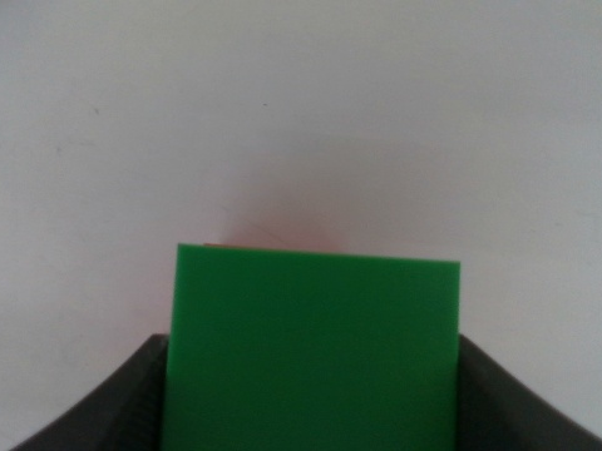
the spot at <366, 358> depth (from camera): 10.2cm
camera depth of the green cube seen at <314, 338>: 10.1cm
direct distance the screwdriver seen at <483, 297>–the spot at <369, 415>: can't see any screwdriver
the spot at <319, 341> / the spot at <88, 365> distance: 13.3cm
